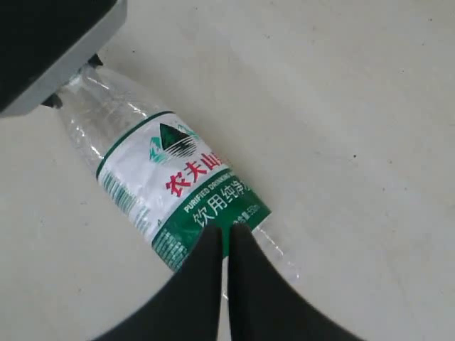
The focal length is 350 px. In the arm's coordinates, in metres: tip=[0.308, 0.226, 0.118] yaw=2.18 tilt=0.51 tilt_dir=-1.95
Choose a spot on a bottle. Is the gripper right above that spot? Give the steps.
Bottle: at (163, 177)
Where the gripper would land: (265, 220)
Gap right in the picture ≈ -0.057 m
Gap up in the picture ≈ 0.023 m
Picture right, in the arm's axes = (cos(yaw), sin(yaw)) = (cos(2.18), sin(2.18)) = (-0.572, 0.820)
Picture up, in the arm's axes = (-sin(yaw), cos(yaw)) = (-0.820, -0.572)
Move = gap right · picture right + gap up · picture up = -0.057 · (-0.572, 0.820) + 0.023 · (-0.820, -0.572) = (0.014, -0.060) m
Goal = tip + move = (0.308, 0.226) + (0.014, -0.060) = (0.322, 0.166) m
Distance to move = √(0.014² + (-0.060)²) = 0.062 m
Lined up (within 0.02 m)? 0.062 ≥ 0.02, so no
